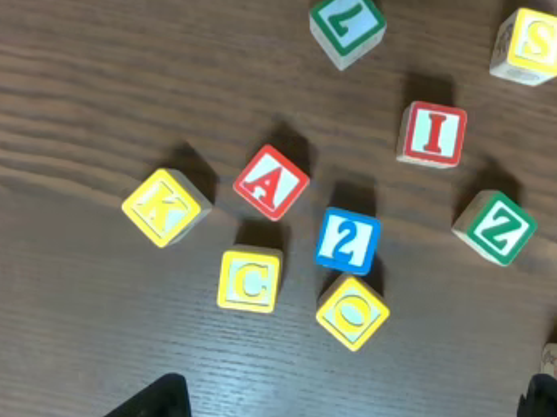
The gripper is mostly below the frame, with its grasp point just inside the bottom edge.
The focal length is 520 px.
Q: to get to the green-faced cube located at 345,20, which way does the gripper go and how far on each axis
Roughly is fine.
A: Left: 3 millimeters, up: 47 millimeters, forward: 214 millimeters
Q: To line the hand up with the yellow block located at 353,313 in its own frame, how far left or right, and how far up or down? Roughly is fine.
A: Right: 2 millimeters, down: 93 millimeters
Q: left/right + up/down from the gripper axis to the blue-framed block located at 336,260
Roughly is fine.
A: Left: 8 millimeters, down: 67 millimeters
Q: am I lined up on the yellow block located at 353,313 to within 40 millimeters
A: No
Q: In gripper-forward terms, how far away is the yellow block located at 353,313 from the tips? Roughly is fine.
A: Approx. 155 millimeters
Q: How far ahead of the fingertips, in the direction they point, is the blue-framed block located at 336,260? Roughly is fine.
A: Approx. 165 millimeters
